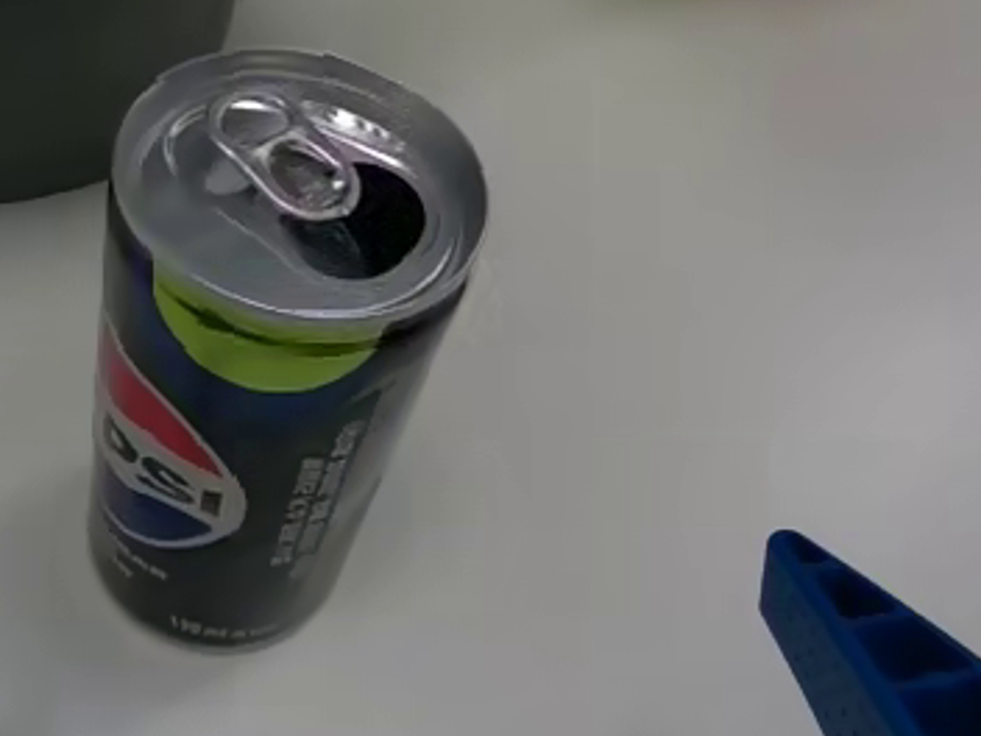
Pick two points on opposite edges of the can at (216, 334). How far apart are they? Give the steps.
Actual span ≈ 4.7 cm
Opposite edges: (103, 297), (412, 400)
Span in pixels = √((412 − 103)² + (400 − 297)²) = 326 px
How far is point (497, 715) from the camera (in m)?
0.214
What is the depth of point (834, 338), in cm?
30.5
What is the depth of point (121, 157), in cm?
14.6
